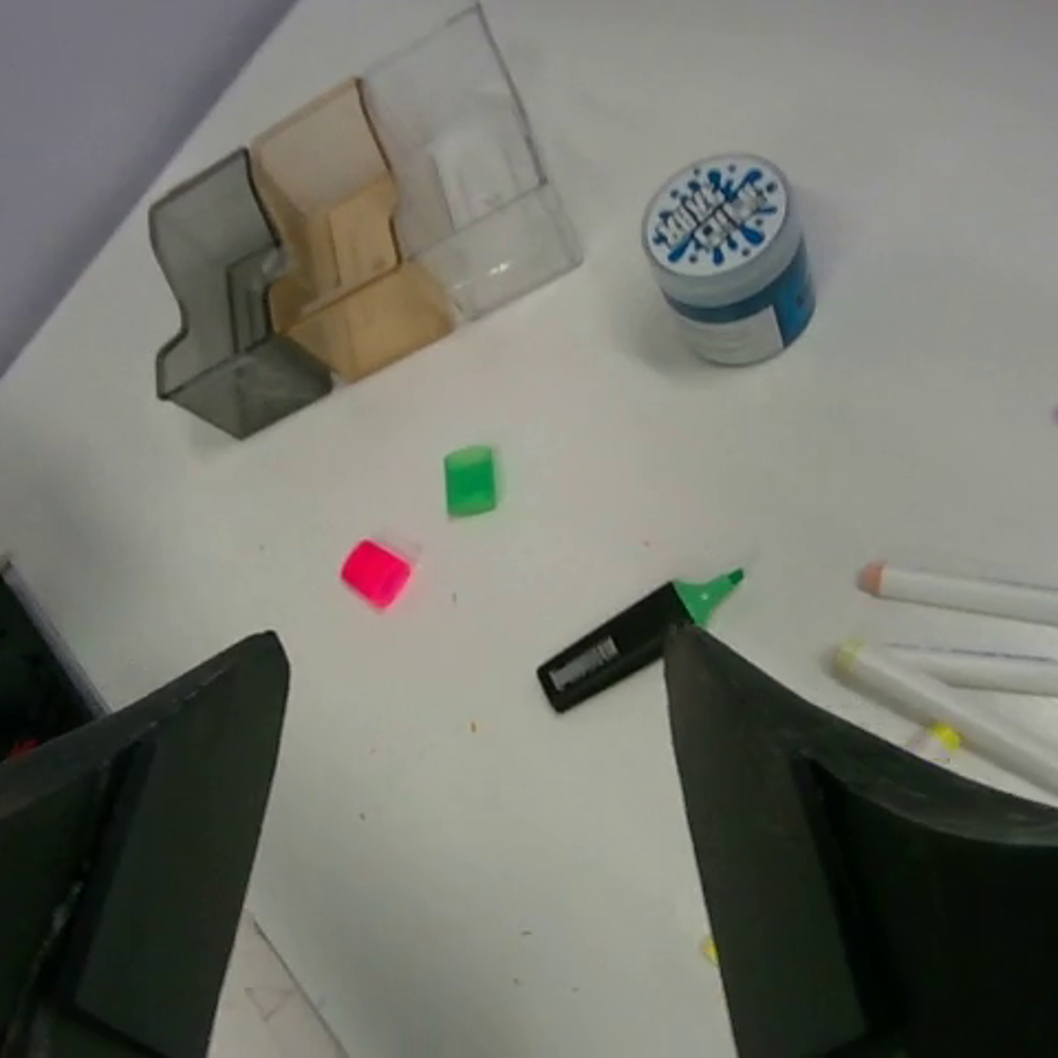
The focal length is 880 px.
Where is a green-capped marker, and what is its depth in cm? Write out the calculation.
Location: (633, 640)
Edges: (546, 696), (740, 569)
Span in pixels = sqrt((740 - 546)^2 + (696 - 569)^2) = 232 px
True span: about 9.9 cm
Depth = focal length * true span / span in pixels = 880 * 9.9 / 232 = 37.6 cm
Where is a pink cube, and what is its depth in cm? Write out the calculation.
Location: (378, 574)
Edges: (359, 598), (391, 550)
Span in pixels = sqrt((391 - 359)^2 + (598 - 550)^2) = 58 px
True span: about 2.9 cm
Depth = focal length * true span / span in pixels = 880 * 2.9 / 58 = 44.0 cm
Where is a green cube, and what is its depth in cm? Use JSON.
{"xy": [470, 479], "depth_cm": 43.7}
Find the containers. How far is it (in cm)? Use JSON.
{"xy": [347, 261], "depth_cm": 54.7}
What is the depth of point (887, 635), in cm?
33.8
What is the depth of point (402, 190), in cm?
48.2
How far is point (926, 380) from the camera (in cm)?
36.6
